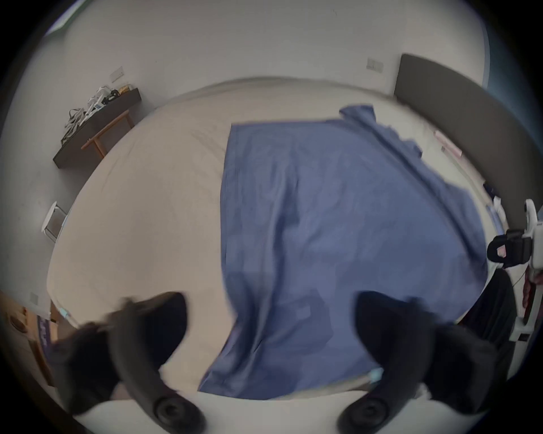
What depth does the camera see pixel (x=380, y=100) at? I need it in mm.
709 mm from the camera.
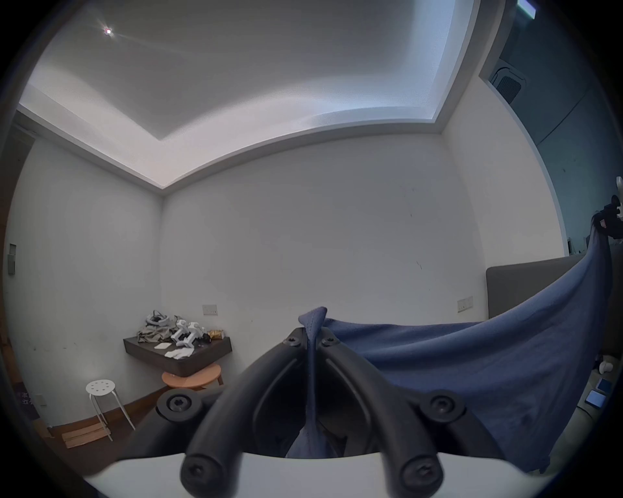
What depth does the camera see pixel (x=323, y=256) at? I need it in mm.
1366 mm from the camera.
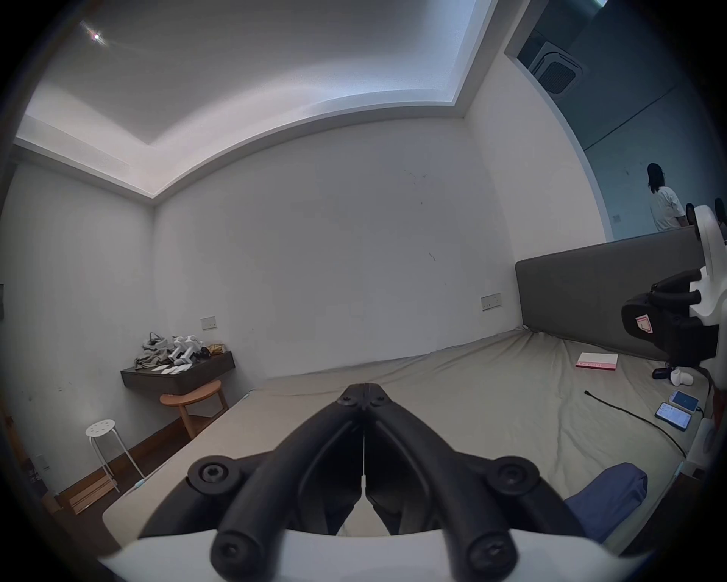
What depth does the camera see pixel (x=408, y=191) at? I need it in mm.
1408 mm from the camera.
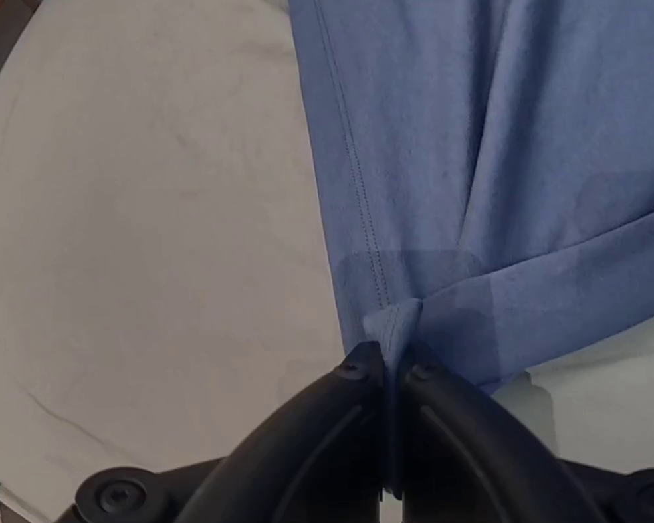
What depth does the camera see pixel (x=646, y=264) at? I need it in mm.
100 mm from the camera.
